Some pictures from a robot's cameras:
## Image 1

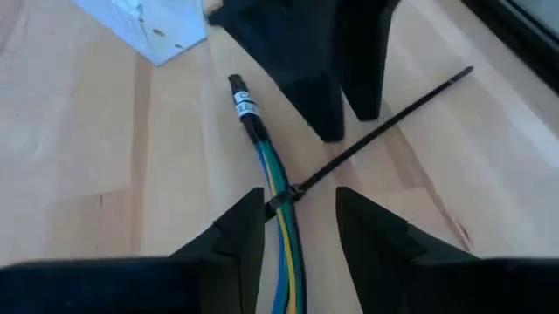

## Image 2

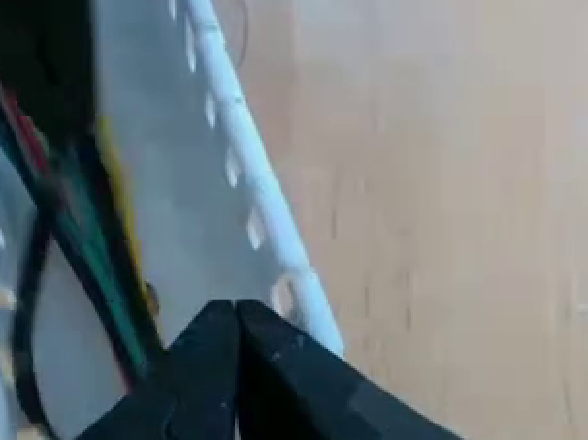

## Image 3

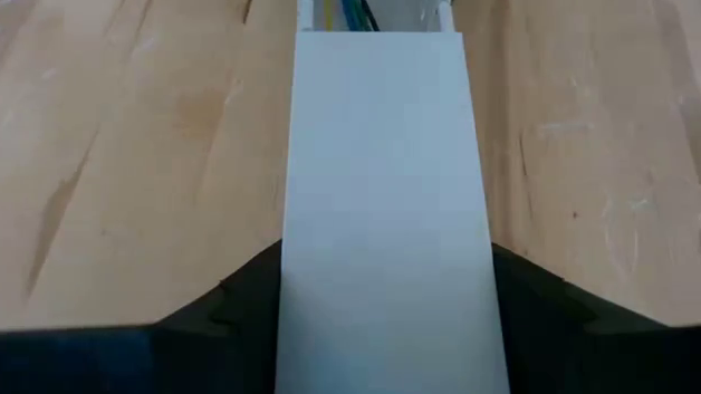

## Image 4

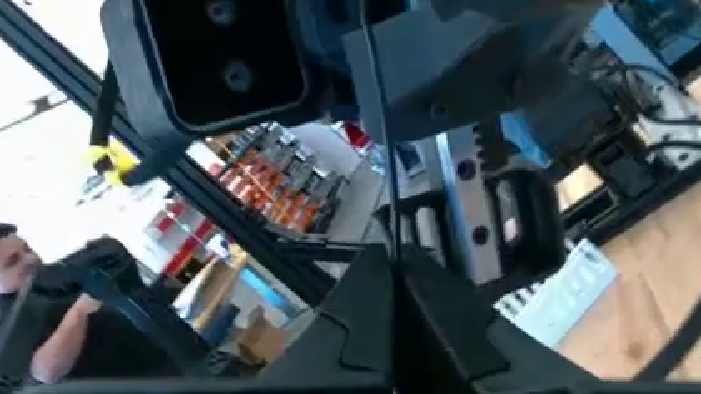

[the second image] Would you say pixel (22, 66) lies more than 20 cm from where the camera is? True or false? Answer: false
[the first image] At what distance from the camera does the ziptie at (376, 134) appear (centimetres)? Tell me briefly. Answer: Relative to the camera, the ziptie at (376, 134) sits at a depth of 18.9 cm.
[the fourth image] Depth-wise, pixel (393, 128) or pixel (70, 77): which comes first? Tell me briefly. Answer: Between pixel (70, 77) and pixel (393, 128), the nearer to the camera turns out to be pixel (393, 128).
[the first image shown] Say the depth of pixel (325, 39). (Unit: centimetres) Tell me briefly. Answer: Pixel (325, 39) has a depth from the camera of 12.3 cm.
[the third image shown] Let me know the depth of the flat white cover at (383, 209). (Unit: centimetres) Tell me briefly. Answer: The flat white cover at (383, 209) lies at roughly 8.5 cm from the camera.
